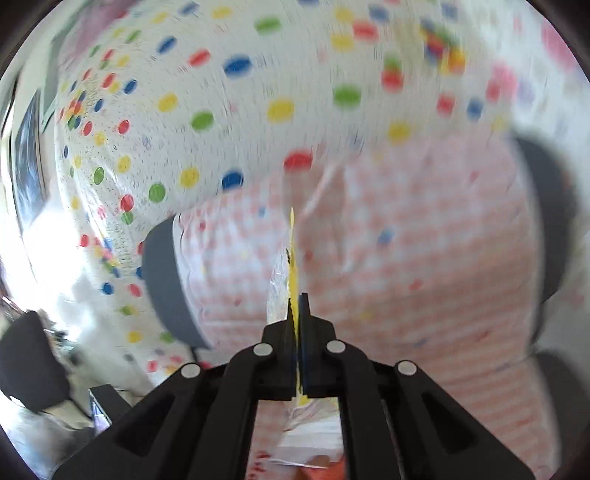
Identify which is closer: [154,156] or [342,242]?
[342,242]

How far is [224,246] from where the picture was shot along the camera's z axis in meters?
0.324

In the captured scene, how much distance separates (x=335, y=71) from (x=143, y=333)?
0.853m

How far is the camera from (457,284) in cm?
23.5

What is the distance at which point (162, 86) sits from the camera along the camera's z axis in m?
0.328

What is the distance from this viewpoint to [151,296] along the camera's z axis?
0.427m

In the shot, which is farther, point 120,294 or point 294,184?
point 120,294

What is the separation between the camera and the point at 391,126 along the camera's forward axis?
34.5cm

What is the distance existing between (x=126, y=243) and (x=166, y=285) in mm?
200

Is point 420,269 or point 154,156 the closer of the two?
point 420,269

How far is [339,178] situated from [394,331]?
21.3cm

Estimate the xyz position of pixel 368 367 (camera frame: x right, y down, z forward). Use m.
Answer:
(0.024, 0.038, 0.064)

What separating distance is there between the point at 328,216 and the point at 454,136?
8.45 inches

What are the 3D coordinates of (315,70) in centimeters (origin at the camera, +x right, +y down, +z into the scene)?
(3.9, -32.5, 31.8)

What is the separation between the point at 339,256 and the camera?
0.881ft

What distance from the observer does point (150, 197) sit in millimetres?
419

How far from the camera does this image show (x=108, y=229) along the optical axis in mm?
449

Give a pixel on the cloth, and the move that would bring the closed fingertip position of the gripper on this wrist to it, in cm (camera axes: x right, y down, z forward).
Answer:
(406,259), offset (13.3, -2.5, 12.0)
